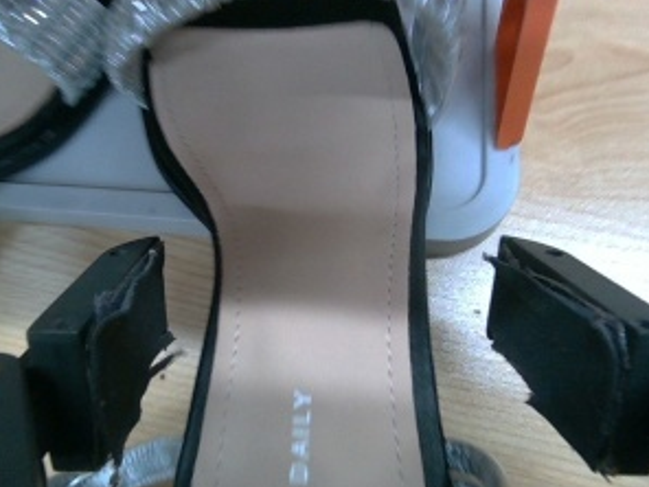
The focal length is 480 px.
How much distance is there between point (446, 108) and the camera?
6.00 inches

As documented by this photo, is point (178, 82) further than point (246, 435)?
Yes

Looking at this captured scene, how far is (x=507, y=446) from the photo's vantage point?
0.131 metres

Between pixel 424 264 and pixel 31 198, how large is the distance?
133 mm

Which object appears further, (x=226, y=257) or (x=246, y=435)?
(x=226, y=257)

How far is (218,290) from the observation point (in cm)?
11.2

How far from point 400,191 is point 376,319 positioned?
1.36 inches

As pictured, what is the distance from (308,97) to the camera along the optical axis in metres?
0.136

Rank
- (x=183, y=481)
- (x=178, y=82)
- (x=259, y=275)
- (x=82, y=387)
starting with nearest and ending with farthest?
(x=82, y=387) → (x=183, y=481) → (x=259, y=275) → (x=178, y=82)

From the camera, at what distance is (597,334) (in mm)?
71

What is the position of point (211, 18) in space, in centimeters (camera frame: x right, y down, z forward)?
(-3.5, -7.1, 14.6)

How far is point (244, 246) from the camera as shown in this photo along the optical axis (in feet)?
0.390

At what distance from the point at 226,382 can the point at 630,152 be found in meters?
0.138

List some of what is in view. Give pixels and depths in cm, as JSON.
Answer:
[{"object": "sandal", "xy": [316, 306], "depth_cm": 10.9}]

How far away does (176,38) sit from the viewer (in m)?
0.145

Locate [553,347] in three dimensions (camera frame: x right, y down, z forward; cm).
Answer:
(3.7, 1.7, 8.1)

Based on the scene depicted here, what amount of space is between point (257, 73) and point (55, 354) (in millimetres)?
103

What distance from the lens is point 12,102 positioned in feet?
0.500
